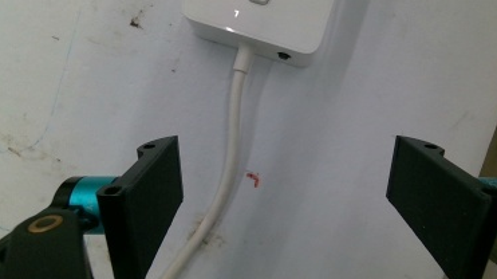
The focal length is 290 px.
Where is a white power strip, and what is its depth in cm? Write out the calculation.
Pixel: (275, 19)
Endpoints: (193, 27), (324, 27)
Apparent size = 324 - 193 = 131 px
True size ~ 8.0 cm
Distance from the camera = focal length * true size / apparent size = 290 * 8.0 / 131 = 17.7 cm
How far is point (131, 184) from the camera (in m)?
0.073
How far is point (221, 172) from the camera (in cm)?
20.2
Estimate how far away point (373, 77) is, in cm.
19.7
